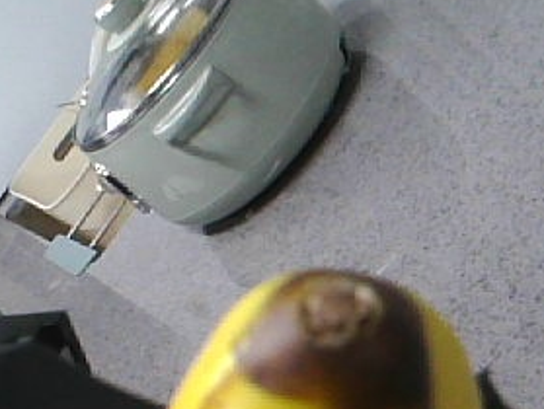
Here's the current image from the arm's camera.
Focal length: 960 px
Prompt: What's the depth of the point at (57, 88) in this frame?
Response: 1.864m

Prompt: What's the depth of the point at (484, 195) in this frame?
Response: 0.588m

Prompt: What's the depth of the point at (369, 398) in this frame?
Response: 0.079m

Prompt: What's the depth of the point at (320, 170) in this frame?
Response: 0.789m

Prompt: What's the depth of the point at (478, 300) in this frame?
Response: 0.531m

